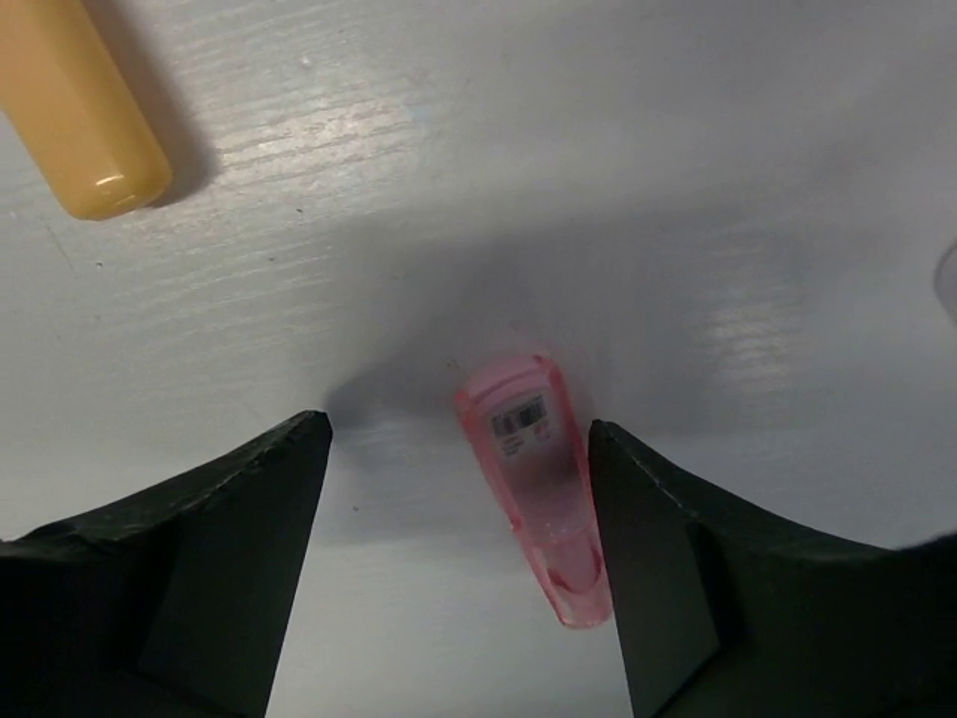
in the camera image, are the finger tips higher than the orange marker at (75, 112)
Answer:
No.
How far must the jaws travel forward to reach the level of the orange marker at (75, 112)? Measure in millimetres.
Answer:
Counting only the direction the gripper points, the orange marker at (75, 112) is ahead of the jaw tips by 25 mm.
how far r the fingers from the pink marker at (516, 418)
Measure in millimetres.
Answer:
The gap from the gripper tips to the pink marker at (516, 418) is around 17 mm.
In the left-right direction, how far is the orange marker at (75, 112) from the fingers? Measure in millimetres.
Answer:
The lateral offset of the orange marker at (75, 112) from the gripper fingertips is 71 mm to the left.
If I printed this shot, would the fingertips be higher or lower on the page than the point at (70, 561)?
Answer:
In the shot, the fingertips appear higher than the point at (70, 561).
